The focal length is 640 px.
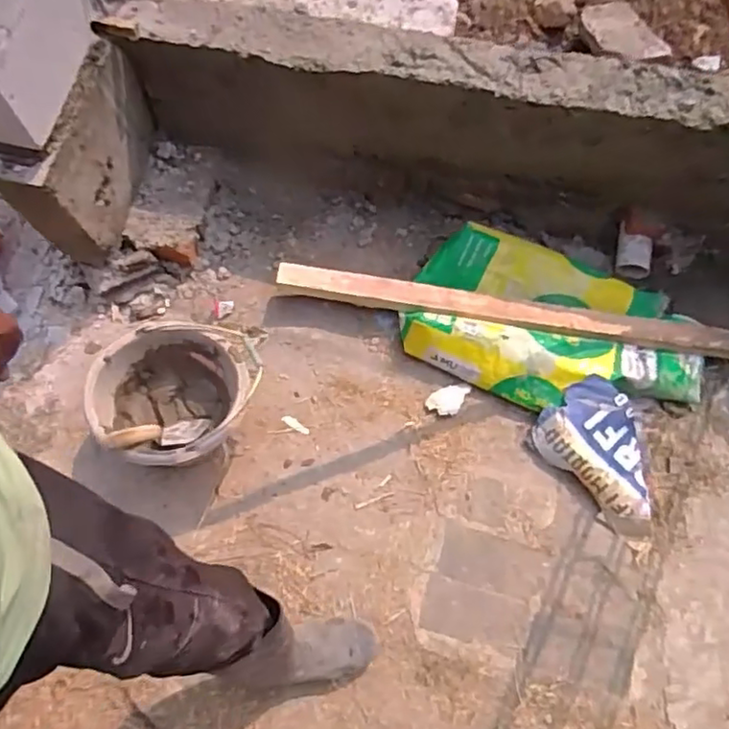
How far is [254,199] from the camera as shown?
4.876 ft

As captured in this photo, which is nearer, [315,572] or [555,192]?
[315,572]

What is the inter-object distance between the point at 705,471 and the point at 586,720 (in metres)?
0.560

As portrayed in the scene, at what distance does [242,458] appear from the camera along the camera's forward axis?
1.311 m

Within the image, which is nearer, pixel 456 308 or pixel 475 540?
pixel 475 540

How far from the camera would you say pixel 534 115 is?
1.231 meters

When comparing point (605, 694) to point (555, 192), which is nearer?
point (605, 694)

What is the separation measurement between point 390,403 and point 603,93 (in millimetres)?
731

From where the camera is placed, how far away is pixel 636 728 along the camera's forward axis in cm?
113.7

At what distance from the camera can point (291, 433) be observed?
1.338 metres

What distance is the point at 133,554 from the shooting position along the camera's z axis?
0.627 meters

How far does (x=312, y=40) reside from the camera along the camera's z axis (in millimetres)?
1234

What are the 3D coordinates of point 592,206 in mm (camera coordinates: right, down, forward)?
(525, -364, 1475)

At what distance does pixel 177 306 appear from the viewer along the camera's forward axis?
1.404 meters

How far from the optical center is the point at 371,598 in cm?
121.0

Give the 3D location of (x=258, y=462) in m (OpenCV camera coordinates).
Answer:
(-0.217, 0.201, 1.309)

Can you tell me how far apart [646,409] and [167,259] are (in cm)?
109.4

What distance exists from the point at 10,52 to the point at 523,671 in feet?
4.343

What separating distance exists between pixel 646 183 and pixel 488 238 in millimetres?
354

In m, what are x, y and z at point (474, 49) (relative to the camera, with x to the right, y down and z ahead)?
(0.213, -0.612, 1.242)

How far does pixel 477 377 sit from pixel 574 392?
0.198 metres
